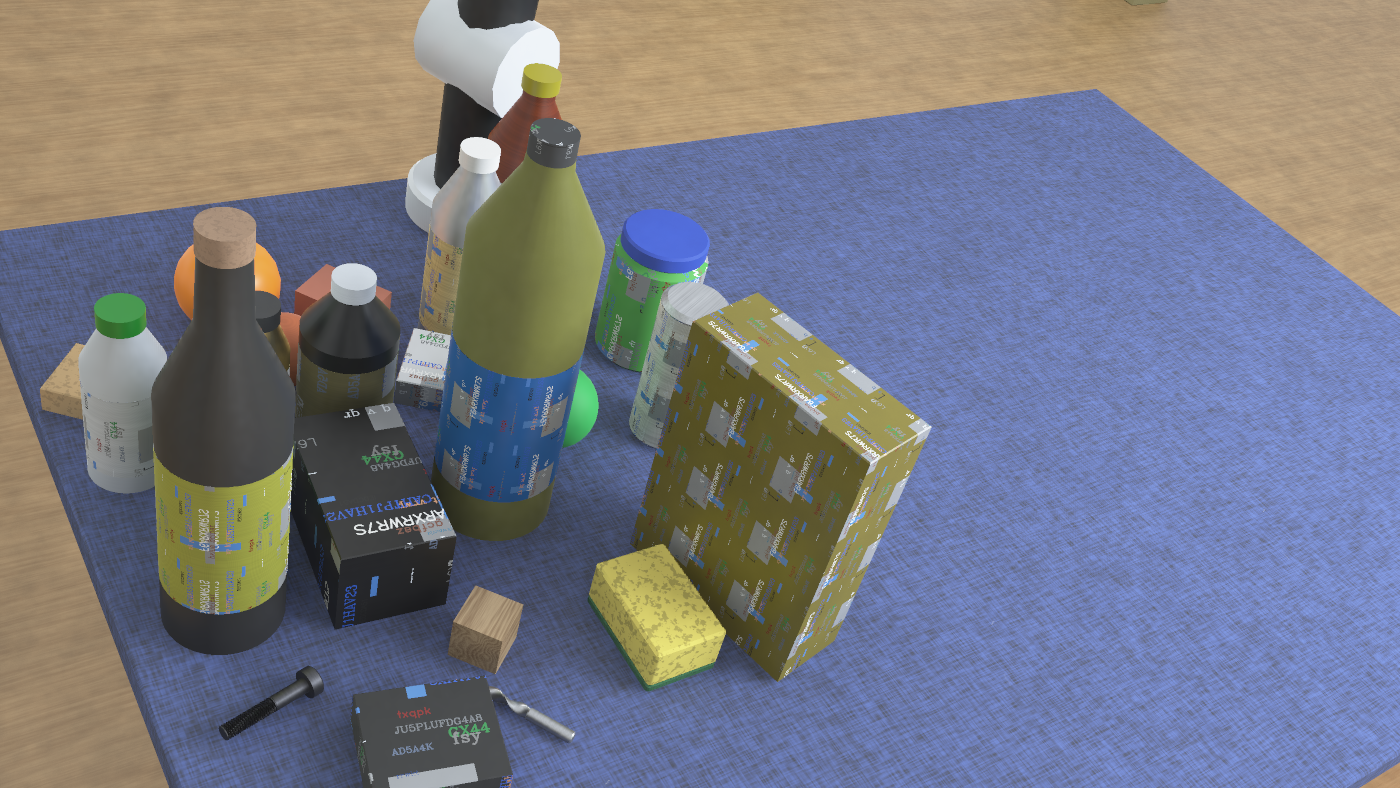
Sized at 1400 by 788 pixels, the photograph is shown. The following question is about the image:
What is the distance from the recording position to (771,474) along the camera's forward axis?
863 millimetres

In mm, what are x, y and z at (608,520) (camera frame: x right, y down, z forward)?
(-68, 94, 1012)

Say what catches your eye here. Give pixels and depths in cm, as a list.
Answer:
- box [775,479]: 86.2 cm

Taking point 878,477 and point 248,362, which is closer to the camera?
point 248,362

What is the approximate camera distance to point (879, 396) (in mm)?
849

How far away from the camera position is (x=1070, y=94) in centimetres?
176.7

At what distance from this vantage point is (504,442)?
0.91 metres

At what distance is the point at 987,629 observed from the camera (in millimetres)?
1016

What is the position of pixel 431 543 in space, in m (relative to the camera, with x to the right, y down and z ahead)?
(-0.171, 0.095, 0.869)

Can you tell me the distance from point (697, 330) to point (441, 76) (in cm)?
42.9

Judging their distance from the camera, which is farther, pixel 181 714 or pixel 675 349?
pixel 675 349

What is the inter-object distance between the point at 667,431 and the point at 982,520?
0.32 meters

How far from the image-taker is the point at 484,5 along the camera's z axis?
3.628 feet

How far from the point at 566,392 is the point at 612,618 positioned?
15.6 cm

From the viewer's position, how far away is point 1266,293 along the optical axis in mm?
1491

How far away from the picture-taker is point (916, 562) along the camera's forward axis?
3.454ft

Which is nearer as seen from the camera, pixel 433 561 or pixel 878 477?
pixel 878 477

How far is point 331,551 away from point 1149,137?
49.25 inches
